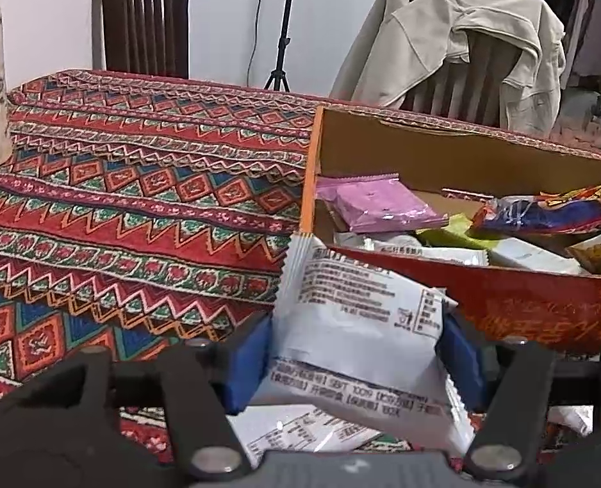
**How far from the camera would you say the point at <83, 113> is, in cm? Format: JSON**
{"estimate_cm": 54.2}

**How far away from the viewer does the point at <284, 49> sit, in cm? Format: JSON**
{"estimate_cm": 177.1}

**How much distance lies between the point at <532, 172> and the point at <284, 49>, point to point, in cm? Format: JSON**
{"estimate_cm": 152.5}

